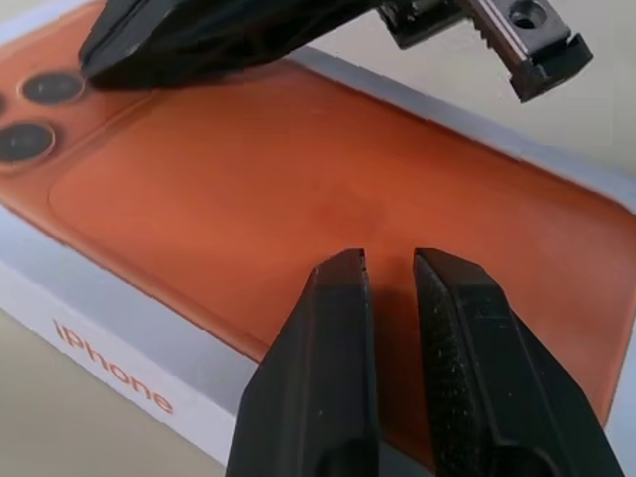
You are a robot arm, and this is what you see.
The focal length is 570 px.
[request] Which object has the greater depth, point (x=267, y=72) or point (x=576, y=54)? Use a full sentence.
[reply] In terms of distance to the camera, between point (x=267, y=72) and point (x=576, y=54) the larger belongs to point (x=267, y=72).
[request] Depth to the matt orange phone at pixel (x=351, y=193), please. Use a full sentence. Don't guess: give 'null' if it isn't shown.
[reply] From the viewpoint of this photo, the matt orange phone at pixel (x=351, y=193) is 12 cm away.
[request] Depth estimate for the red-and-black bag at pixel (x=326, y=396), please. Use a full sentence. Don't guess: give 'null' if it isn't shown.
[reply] null
